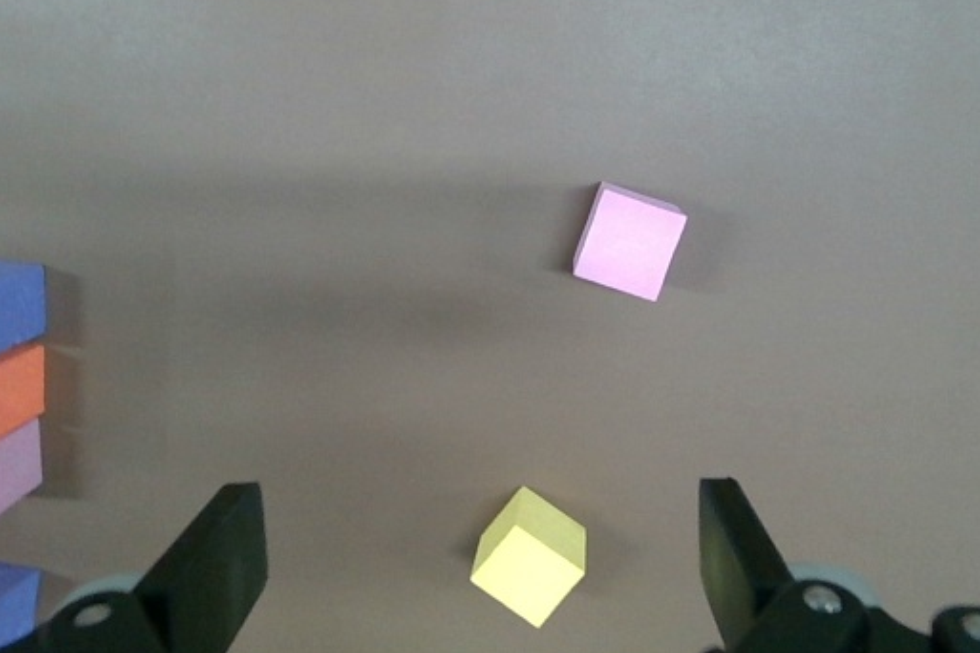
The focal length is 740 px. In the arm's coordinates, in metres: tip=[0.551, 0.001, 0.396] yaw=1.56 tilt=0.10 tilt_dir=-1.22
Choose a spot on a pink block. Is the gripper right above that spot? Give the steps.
Pink block: at (631, 237)
Spot straight below the gripper: (559, 222)
Gap right in the image ≈ 0.050 m
Gap up in the image ≈ -0.001 m
Image right, in the arm's axes = (cos(yaw), sin(yaw)) = (cos(1.56), sin(1.56)) = (0.011, 1.000)
Image up, in the arm's axes = (-sin(yaw), cos(yaw)) = (-1.000, 0.011)
Move = gap right * image right + gap up * image up = 0.050 * (0.011, 1.000) + (-0.001) * (-1.000, 0.011) = (0.002, 0.050) m
Target = tip + move = (0.551, 0.001) + (0.002, 0.050) = (0.553, 0.051) m
Length of the move = sqrt(0.002^2 + 0.050^2) = 0.050 m
Lined up (within 0.02 m)? 0.050 >= 0.02, so no
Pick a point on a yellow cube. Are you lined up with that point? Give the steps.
Yellow cube: at (530, 564)
Spot straight below the gripper: (559, 222)
Gap right in the image ≈ -0.021 m
Gap up in the image ≈ -0.245 m
Image right, in the arm's axes = (cos(yaw), sin(yaw)) = (cos(1.56), sin(1.56)) = (0.011, 1.000)
Image up, in the arm's axes = (-sin(yaw), cos(yaw)) = (-1.000, 0.011)
Move = gap right * image right + gap up * image up = -0.021 * (0.011, 1.000) + (-0.245) * (-1.000, 0.011) = (0.245, -0.024) m
Target = tip + move = (0.551, 0.001) + (0.245, -0.024) = (0.796, -0.023) m
Length of the move = sqrt(0.245^2 + (-0.024)^2) = 0.246 m
Lined up (within 0.02 m)? 0.246 >= 0.02, so no
